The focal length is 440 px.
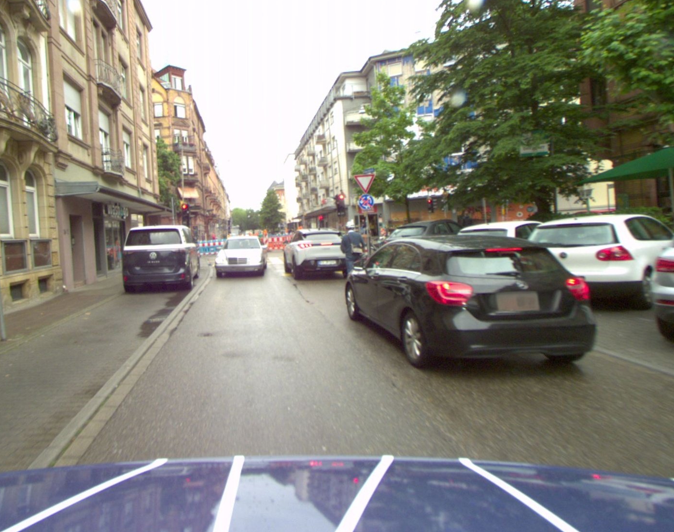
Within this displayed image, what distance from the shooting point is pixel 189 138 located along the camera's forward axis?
48749mm

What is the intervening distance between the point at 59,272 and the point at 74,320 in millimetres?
4372

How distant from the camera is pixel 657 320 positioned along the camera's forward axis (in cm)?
588

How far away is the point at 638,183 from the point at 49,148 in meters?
18.8

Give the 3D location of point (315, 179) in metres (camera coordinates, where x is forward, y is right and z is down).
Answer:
(63.42, -3.98, -12.43)

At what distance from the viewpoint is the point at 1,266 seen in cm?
855

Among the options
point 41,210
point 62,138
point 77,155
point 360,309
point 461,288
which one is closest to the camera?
point 461,288

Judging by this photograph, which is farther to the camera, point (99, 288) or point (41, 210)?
point (99, 288)

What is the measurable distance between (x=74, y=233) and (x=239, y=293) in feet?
20.6

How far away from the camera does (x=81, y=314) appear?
29.4ft

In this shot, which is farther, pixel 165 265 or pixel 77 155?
pixel 77 155

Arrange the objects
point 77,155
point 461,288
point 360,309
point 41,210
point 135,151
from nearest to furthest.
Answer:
point 461,288
point 360,309
point 41,210
point 77,155
point 135,151

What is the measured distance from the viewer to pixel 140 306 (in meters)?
10.8

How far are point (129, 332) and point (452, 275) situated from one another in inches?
217

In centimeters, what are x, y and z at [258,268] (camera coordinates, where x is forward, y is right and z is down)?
(1567, -301, 10)

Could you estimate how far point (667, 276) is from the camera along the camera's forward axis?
580cm

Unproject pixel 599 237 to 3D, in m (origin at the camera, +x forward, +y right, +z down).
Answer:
(8.00, 3.91, -0.49)

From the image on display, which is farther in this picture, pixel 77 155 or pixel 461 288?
pixel 77 155

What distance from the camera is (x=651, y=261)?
8177 mm

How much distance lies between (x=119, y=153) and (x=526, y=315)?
60.7ft

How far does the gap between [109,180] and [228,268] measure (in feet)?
22.8

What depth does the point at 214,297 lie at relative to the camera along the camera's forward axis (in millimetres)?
11337

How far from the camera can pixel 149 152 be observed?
2471cm
